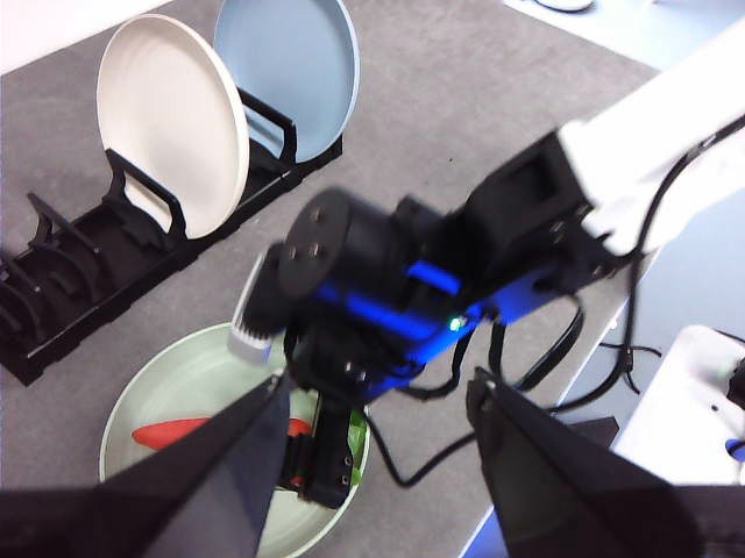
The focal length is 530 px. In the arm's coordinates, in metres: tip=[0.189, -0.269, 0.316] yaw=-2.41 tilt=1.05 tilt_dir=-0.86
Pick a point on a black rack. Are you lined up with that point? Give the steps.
Black rack: pixel (70, 315)
Spot straight below the gripper: below the image
Error right in the image ≈ -0.266 m
Error up in the image ≈ 0.213 m
Image right, in the arm's axes = (cos(yaw), sin(yaw)) = (cos(-2.41), sin(-2.41)) = (-0.744, -0.668)
Image up, in the arm's axes = (-sin(yaw), cos(yaw)) = (0.668, -0.744)
Move = error right * image right + error up * image up = -0.266 * (-0.744, -0.668) + 0.213 * (0.668, -0.744) = (0.340, 0.019) m
Target = tip + move = (0.189, -0.269) + (0.340, 0.019) = (0.529, -0.250) m
Length of the move = sqrt(0.340^2 + 0.019^2) = 0.341 m
Lined up (within 0.02 m)? 0.341 >= 0.02, so no
